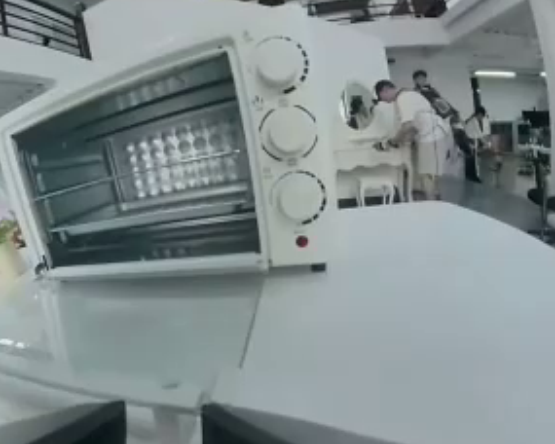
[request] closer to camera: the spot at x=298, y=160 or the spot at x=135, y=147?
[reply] spot at x=298, y=160
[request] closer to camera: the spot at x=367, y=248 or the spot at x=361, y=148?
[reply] spot at x=367, y=248
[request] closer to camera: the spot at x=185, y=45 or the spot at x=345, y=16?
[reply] spot at x=185, y=45
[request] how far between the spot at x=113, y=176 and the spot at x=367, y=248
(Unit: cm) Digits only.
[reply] 49.7
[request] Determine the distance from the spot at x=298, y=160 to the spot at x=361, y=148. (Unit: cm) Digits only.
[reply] 376.3
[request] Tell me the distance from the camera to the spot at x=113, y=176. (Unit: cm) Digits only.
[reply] 55.1
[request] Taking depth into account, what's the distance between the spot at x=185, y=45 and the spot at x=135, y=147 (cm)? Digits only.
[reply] 33.6
